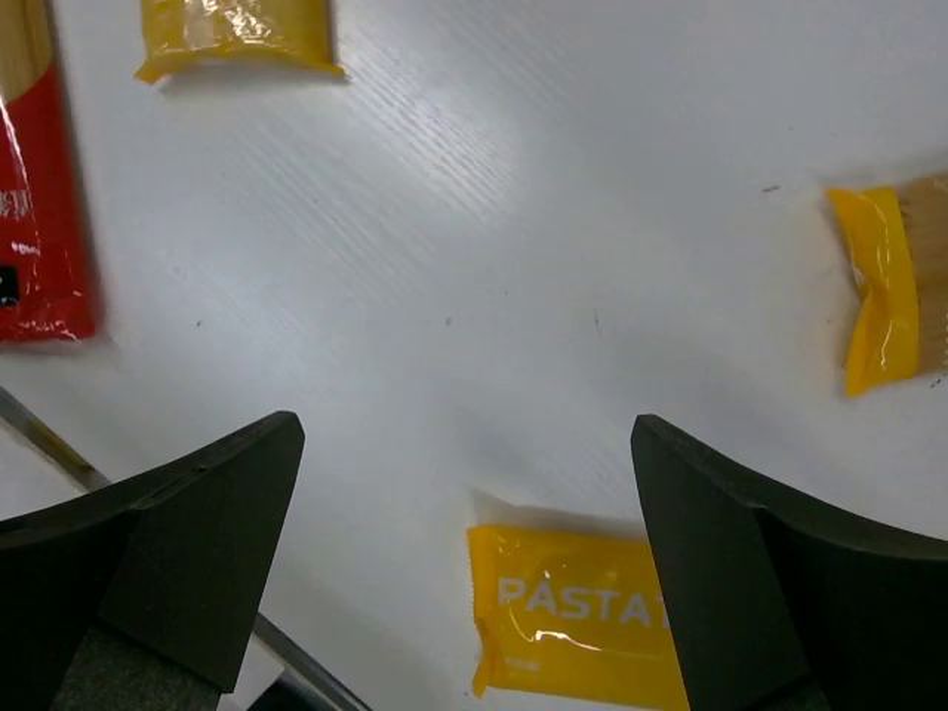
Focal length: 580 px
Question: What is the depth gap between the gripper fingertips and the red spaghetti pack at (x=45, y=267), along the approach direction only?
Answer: 13.0 centimeters

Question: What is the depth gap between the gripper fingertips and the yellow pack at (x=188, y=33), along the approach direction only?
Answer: 18.5 centimeters

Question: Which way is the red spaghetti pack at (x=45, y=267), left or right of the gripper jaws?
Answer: left

